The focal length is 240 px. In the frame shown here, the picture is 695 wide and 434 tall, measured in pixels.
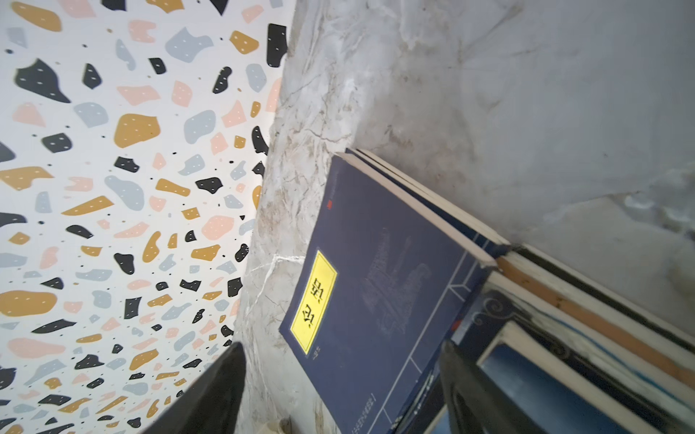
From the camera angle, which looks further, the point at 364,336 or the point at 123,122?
the point at 123,122

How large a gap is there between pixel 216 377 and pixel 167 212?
0.456 m

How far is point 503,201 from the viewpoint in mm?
146

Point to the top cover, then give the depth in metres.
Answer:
(376, 281), 0.157 metres

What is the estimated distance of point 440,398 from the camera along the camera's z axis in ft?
0.384

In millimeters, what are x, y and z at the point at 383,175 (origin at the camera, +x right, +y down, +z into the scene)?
(28, -26, 167)

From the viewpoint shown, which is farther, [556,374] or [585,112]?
[585,112]

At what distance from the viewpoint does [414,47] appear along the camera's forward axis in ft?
0.641

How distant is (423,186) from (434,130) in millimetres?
40

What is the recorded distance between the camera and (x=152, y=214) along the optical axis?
424 millimetres

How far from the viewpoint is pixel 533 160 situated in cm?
13.6

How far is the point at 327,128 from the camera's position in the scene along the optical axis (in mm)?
292

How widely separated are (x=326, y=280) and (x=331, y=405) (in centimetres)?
9.7

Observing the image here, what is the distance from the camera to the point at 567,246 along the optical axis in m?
0.124

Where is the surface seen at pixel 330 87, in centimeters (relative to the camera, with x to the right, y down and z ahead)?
(-1.4, -14.1, 28.6)

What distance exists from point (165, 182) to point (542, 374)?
19.75 inches

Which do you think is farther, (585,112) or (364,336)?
(364,336)

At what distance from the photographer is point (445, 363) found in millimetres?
88
